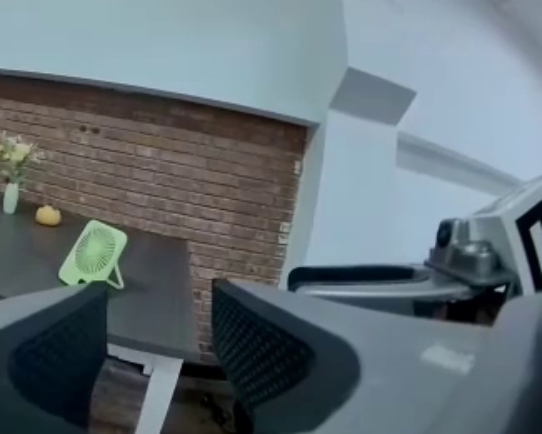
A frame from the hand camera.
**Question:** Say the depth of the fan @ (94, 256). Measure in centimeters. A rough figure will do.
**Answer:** Maybe 48 centimeters.

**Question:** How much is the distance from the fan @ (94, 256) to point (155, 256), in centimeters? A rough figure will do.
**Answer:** 38 centimeters

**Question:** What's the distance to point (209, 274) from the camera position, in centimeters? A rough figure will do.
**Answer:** Looks like 128 centimeters.

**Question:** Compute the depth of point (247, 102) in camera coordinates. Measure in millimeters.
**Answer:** Maybe 1096 millimeters.

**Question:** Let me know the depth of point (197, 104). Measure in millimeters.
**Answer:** 1140 millimeters or so.

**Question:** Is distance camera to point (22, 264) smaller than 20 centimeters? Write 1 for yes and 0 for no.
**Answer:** 0

